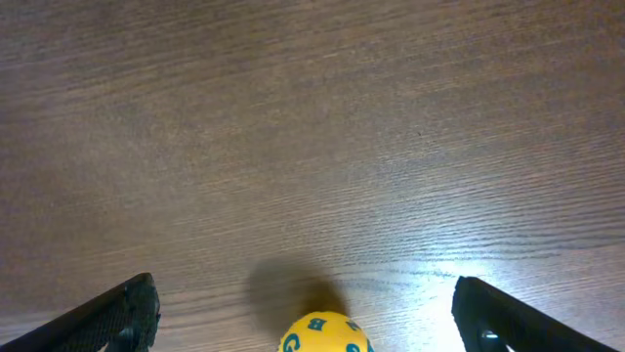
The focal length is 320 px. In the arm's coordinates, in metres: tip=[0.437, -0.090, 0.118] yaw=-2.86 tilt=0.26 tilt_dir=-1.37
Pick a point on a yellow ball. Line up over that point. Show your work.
Yellow ball: pixel (324, 332)
Spot straight below the gripper: (306, 194)
Error right in the picture ≈ 0.011 m
Error up in the picture ≈ -0.077 m
Picture right, in the arm's axes = (cos(yaw), sin(yaw)) = (cos(-2.86), sin(-2.86)) = (-0.961, -0.278)
Picture up, in the arm's axes = (-sin(yaw), cos(yaw)) = (0.278, -0.961)
Move = error right × picture right + error up × picture up = 0.011 × (-0.961, -0.278) + (-0.077) × (0.278, -0.961) = (-0.032, 0.071) m
New position = tip + move = (0.437, -0.090) + (-0.032, 0.071) = (0.405, -0.019) m
Distance to move = √((-0.032)² + 0.071²) = 0.078 m
Lined up before the move (within 0.02 m)? 0.078 ≥ 0.02, so no
